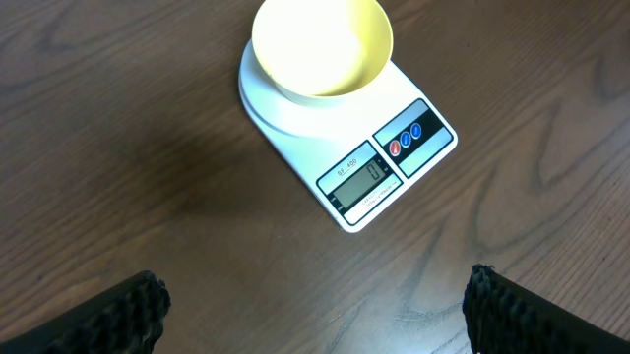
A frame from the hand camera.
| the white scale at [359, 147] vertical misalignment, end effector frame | 3.8cm down. |
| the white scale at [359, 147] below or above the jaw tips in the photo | Above. |
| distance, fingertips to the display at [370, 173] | 22.2cm. |
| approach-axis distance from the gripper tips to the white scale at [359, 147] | 22.1cm. |
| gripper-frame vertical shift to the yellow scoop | 5.5cm up. |
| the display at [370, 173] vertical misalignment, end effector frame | 6.0cm down. |
